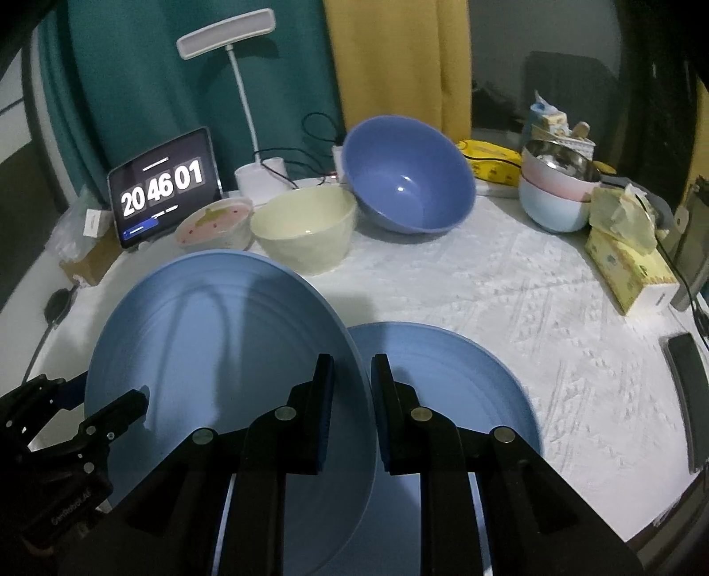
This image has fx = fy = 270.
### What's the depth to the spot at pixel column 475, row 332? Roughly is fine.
22cm

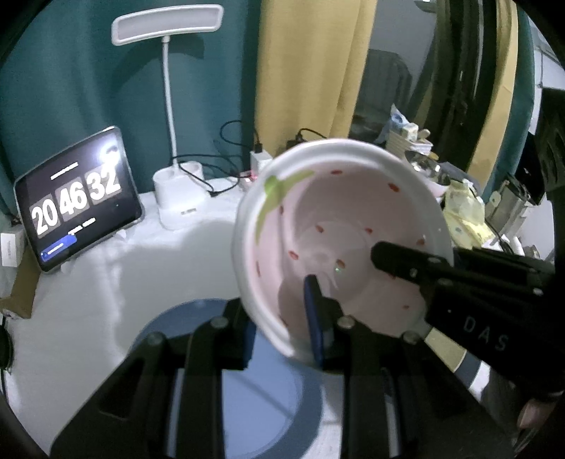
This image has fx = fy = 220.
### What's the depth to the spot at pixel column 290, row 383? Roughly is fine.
17cm

